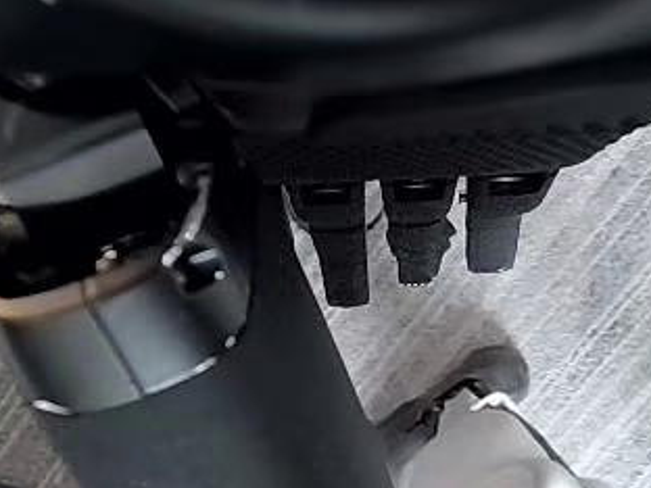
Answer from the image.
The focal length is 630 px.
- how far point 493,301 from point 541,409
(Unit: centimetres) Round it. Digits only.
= 10
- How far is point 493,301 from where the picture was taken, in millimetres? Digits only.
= 539
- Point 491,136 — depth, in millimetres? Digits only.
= 67
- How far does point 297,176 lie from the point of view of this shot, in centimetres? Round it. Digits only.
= 8
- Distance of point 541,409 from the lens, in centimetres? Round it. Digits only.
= 53
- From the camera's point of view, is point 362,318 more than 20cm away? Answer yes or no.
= yes
